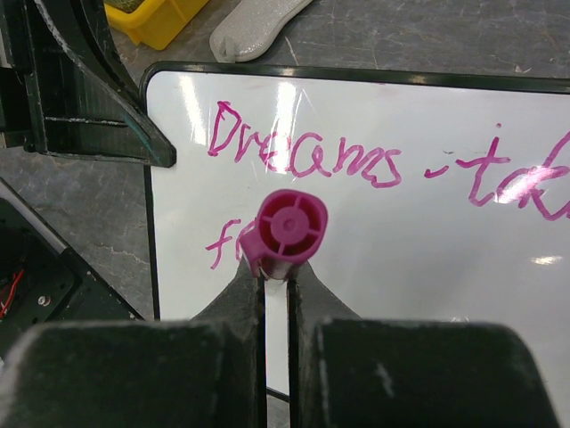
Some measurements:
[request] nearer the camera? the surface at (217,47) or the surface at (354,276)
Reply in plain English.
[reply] The nearer one is the surface at (354,276).
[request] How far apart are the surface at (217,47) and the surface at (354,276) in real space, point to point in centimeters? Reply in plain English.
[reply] Straight line: 33.8 cm.
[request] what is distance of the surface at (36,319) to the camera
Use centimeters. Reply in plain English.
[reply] 34.3 cm, roughly.
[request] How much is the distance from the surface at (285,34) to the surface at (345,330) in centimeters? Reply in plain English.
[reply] The distance is about 43.4 cm.
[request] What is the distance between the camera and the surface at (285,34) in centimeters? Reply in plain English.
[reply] Around 40.9 cm.
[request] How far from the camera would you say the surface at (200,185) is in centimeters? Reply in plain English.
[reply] Around 21.4 cm.
